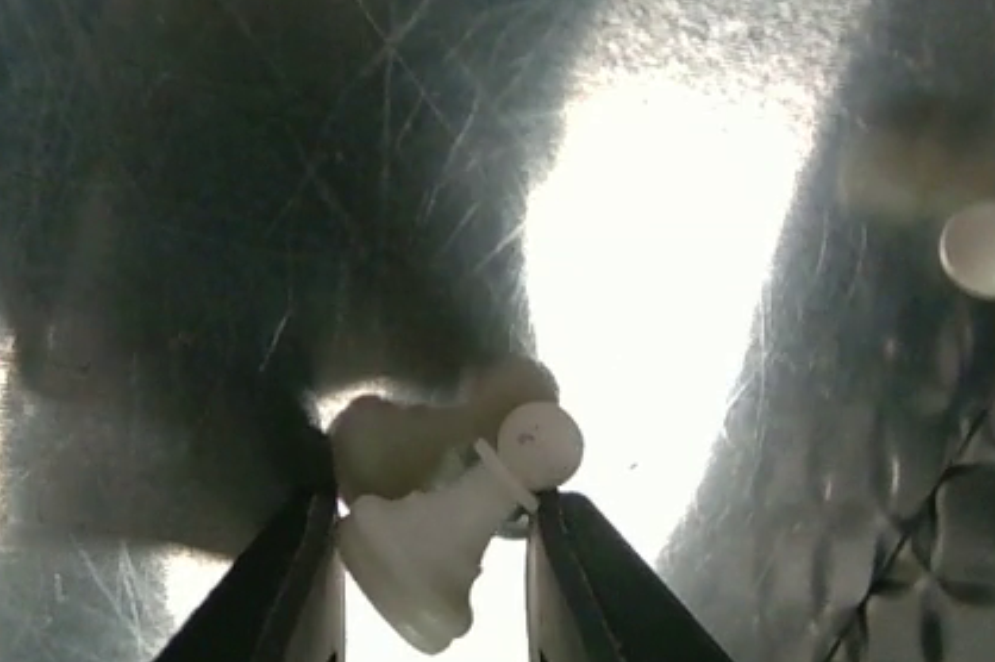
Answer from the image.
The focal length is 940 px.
Q1. Q: how far are the fingertips from the white pawn seen at (412, 551) in cm?
A1. 0.8 centimeters

Q2. side-to-side offset of the cream-white pawn seen at (391, 448) from fingertips
(in cm)
A2. 0.4 centimeters left

